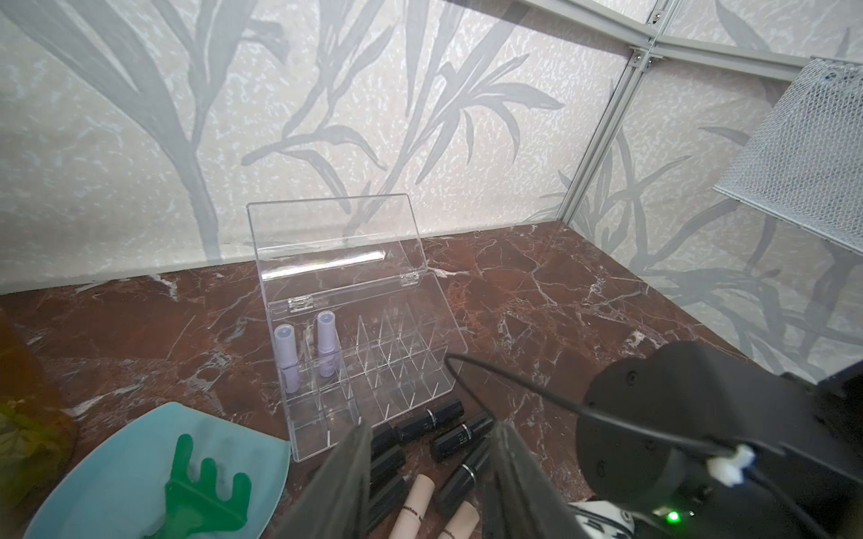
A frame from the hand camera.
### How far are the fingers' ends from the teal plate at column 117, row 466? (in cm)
Measured from the fingertips, the teal plate is 30.2 cm away.

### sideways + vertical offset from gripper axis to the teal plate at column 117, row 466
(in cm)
The alignment correction needed for the teal plate at column 117, row 466 in the tool frame is 24.7 cm left and 15.1 cm down.

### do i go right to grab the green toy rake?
No.

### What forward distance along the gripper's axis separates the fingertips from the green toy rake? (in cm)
Measured along the approach axis, the fingertips are short of the green toy rake by 7.4 cm.

